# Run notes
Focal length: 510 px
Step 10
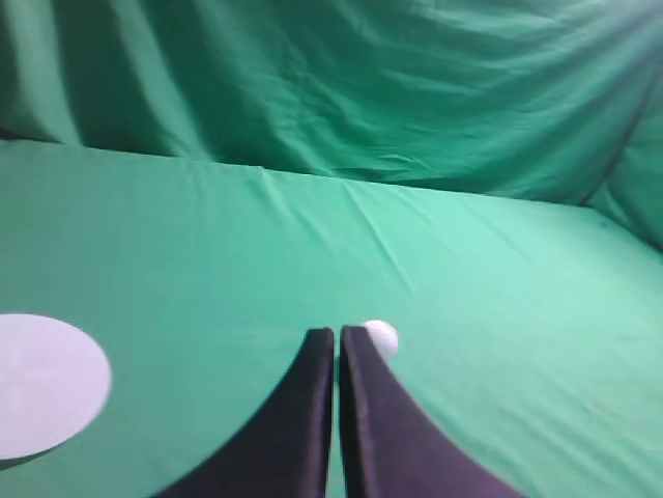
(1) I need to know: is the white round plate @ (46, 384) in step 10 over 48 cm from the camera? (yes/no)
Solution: no
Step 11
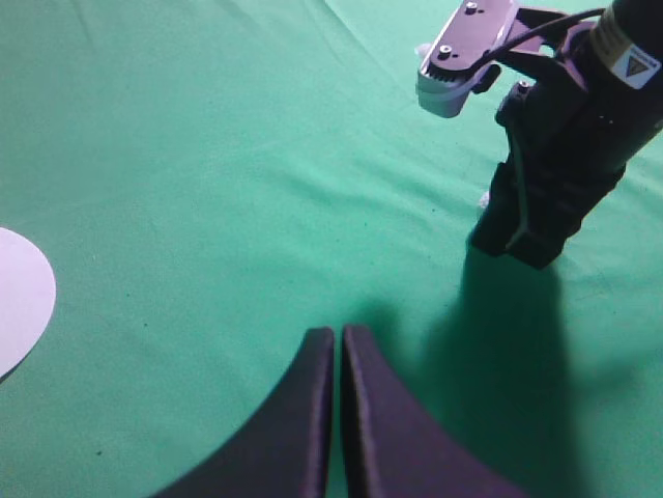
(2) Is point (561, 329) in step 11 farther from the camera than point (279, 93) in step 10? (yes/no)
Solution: no
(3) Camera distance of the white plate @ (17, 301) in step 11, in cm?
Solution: 29.9 cm
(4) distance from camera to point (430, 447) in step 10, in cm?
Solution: 7.2 cm
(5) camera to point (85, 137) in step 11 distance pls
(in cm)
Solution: 38.2 cm
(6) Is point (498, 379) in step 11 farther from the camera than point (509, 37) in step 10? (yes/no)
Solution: no
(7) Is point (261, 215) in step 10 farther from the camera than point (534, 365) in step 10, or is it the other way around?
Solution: point (261, 215) in step 10
